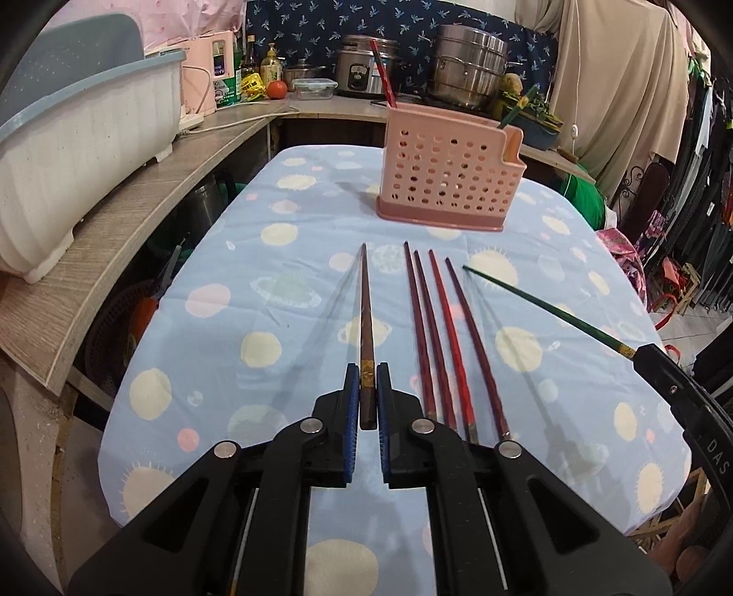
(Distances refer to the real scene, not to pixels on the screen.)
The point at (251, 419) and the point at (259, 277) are 0.145 m apart.
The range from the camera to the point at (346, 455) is 0.067 m.
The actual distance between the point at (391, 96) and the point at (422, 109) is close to 0.045 m.
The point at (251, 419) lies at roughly 0.180 m from the camera.
